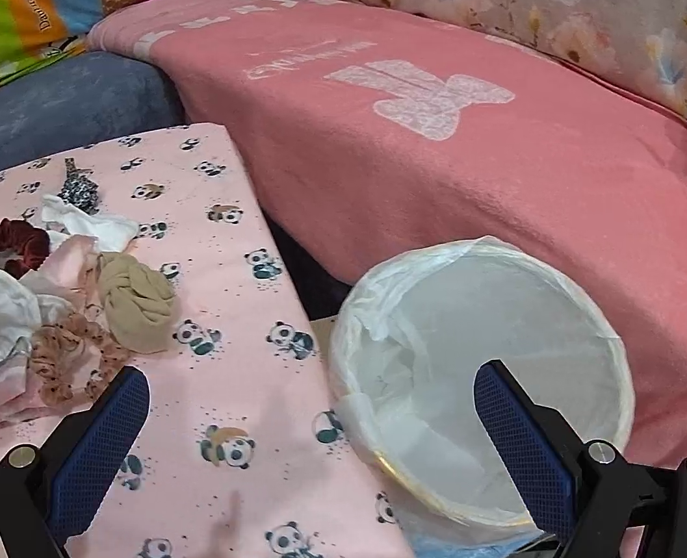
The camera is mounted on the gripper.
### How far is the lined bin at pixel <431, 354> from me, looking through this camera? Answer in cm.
I'd estimate 45.4 cm.

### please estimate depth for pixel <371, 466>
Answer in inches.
That's 9.0 in.

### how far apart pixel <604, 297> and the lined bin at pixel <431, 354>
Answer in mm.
Around 205 mm.

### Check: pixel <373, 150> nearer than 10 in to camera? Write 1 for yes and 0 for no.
0

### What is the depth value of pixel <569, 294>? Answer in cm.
It's about 32.8 cm away.

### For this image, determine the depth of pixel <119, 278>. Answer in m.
I'd say 0.265 m.

